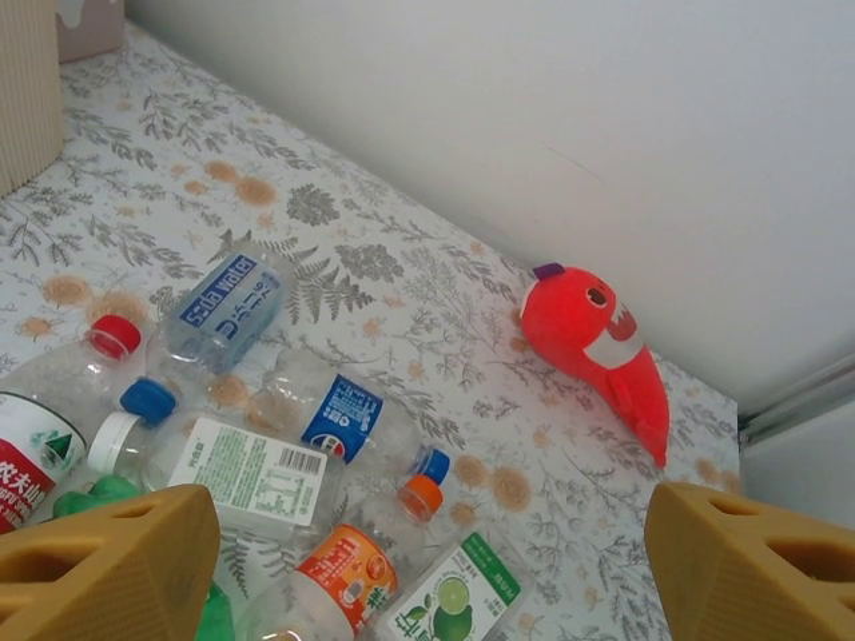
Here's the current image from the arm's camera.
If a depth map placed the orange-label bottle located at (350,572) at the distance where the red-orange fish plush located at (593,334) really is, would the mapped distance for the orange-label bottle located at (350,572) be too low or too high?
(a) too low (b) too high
b
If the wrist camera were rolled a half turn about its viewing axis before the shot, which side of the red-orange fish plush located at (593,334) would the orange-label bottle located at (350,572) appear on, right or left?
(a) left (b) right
b
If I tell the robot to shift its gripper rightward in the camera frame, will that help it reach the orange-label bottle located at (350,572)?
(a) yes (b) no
b
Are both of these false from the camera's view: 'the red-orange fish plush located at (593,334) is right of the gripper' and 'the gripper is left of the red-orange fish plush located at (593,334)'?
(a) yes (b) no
b
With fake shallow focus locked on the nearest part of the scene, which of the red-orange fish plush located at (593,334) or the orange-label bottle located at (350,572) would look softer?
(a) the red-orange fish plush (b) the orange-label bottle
a
